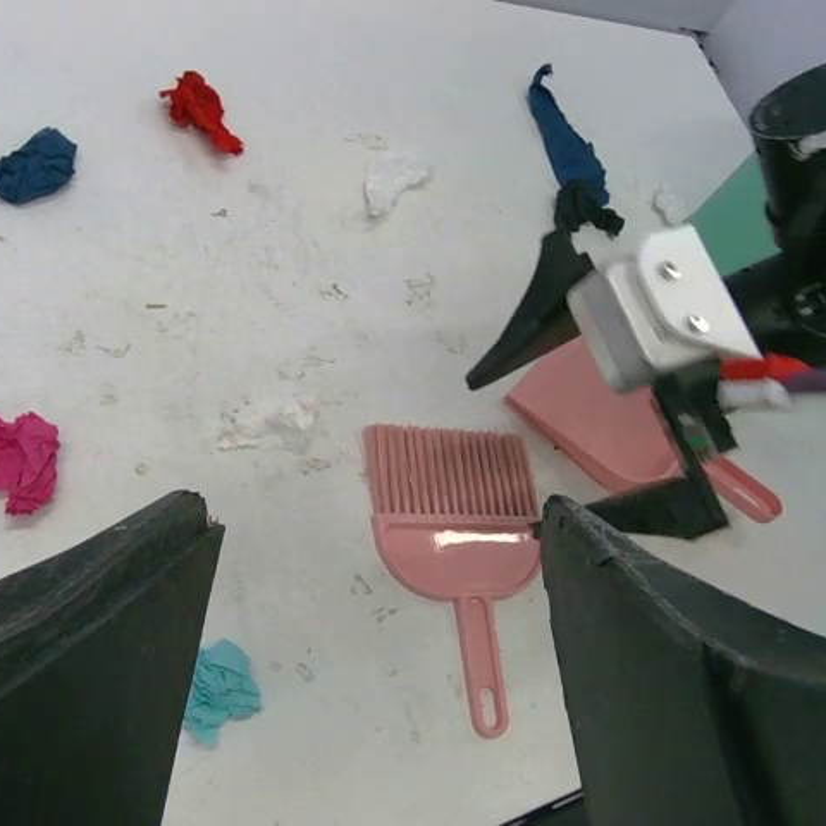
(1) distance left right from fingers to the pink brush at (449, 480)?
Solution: For the pink brush at (449, 480): 3.7 centimeters right.
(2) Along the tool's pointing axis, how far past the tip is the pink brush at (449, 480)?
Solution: Close to 20.2 centimeters.
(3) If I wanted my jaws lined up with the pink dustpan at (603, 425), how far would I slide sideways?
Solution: Looks like 15.8 centimeters right.
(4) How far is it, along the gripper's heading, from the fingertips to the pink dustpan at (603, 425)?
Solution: The pink dustpan at (603, 425): 27.8 centimeters.
